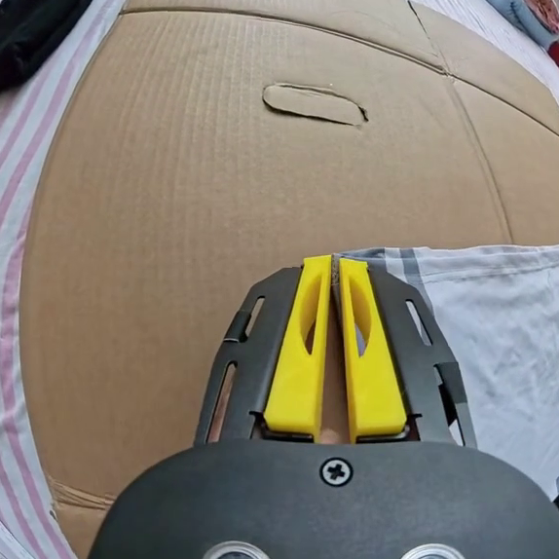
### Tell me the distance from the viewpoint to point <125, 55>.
23.3 cm.

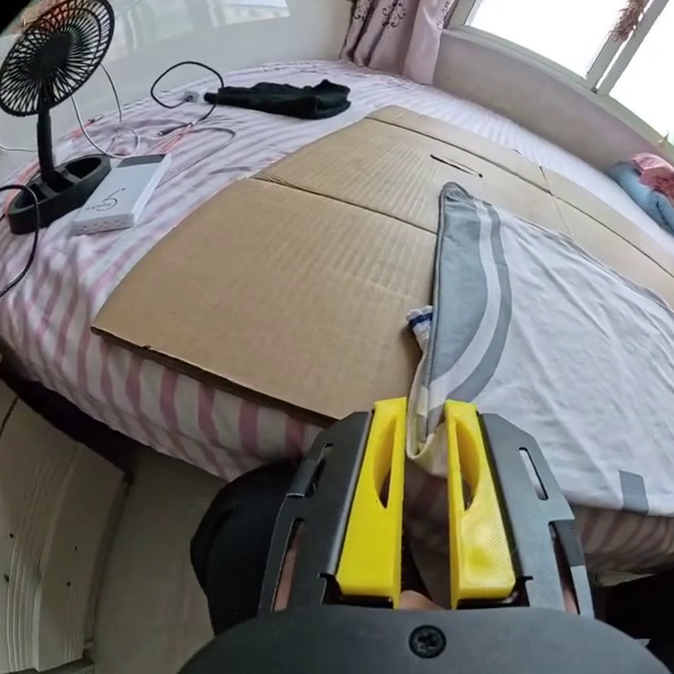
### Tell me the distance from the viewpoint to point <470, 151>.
76.6 cm.

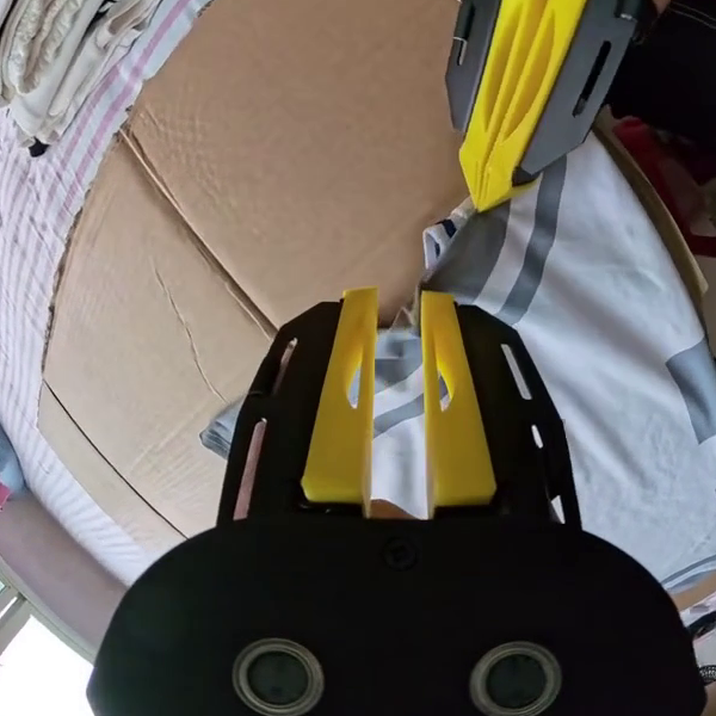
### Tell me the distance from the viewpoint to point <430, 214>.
22.3 cm.

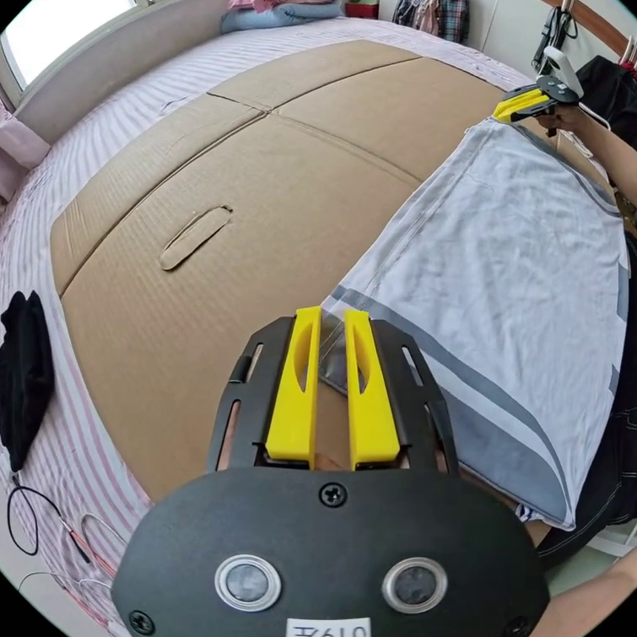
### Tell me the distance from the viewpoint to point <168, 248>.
29.6 cm.

